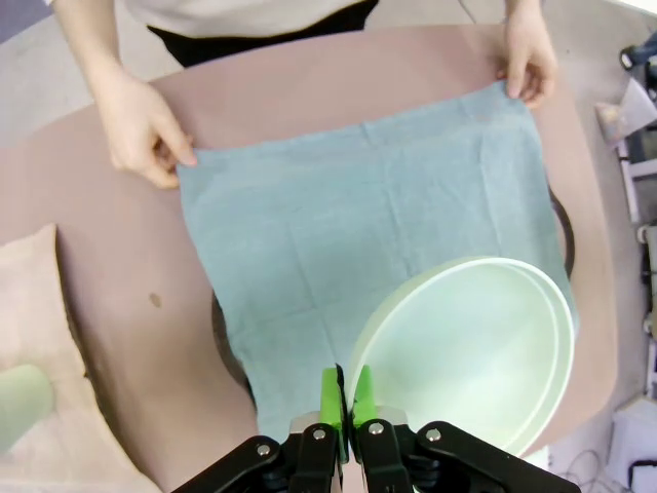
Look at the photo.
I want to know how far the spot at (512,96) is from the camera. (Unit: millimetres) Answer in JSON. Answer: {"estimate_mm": 376}
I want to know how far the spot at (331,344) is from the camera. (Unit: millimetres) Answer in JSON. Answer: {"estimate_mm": 378}
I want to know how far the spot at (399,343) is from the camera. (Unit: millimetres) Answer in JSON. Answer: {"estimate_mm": 158}
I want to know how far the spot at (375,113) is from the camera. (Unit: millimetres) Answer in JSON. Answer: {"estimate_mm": 399}
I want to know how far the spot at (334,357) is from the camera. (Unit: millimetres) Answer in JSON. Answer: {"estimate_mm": 379}
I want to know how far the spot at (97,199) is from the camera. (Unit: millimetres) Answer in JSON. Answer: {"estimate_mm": 334}
